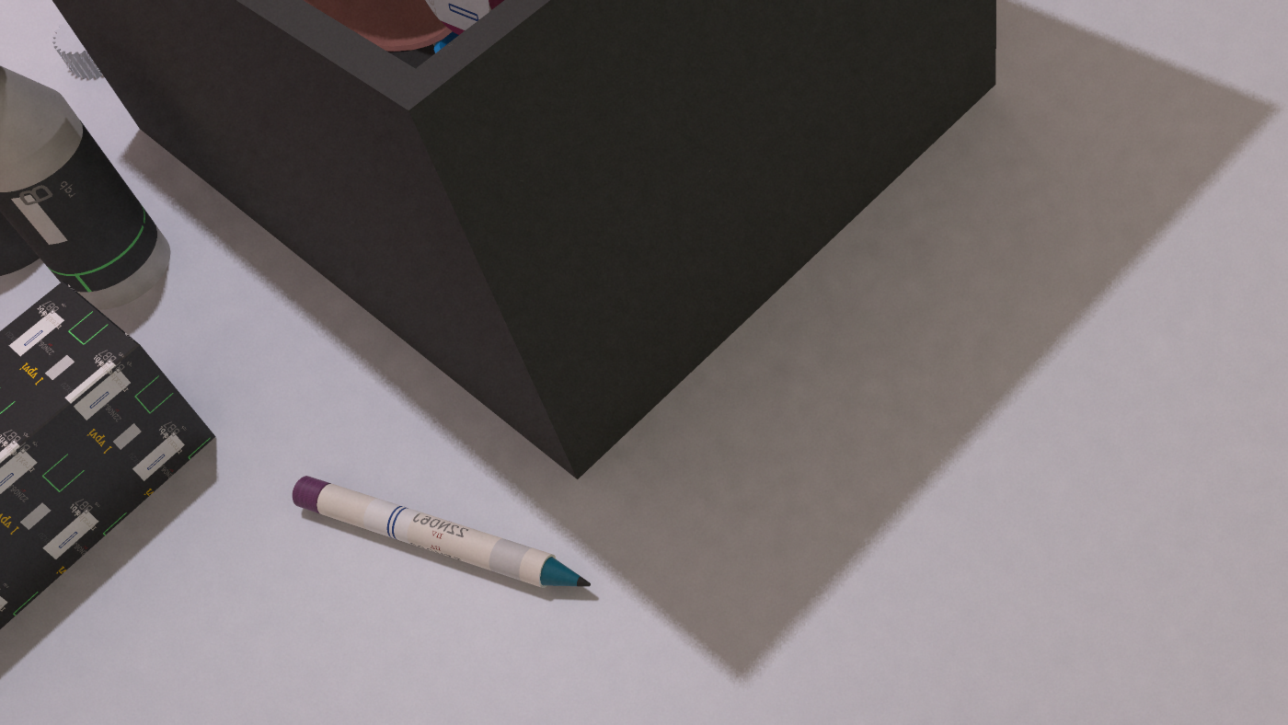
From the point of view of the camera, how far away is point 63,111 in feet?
2.112

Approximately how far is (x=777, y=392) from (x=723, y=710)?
149mm

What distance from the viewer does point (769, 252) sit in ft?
1.984

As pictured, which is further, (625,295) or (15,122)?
(15,122)

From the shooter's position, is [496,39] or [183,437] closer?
[496,39]

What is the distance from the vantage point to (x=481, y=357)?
0.562m

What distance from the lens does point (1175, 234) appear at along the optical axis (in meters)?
0.600

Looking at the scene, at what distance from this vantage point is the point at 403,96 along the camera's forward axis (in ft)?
1.373

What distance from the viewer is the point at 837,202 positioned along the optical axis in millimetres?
626

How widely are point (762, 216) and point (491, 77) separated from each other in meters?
0.187

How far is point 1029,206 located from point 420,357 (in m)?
0.300

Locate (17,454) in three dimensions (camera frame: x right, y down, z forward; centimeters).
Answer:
(-26.6, 3.9, 56.4)

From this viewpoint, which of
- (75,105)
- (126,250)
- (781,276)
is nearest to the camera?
(781,276)

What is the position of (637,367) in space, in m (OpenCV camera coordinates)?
(-0.003, 0.002, 0.575)

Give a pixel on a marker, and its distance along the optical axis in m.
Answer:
(434, 534), 0.567 m

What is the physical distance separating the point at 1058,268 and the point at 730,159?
167 mm

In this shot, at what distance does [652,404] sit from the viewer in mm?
599

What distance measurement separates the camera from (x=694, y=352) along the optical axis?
0.602 meters
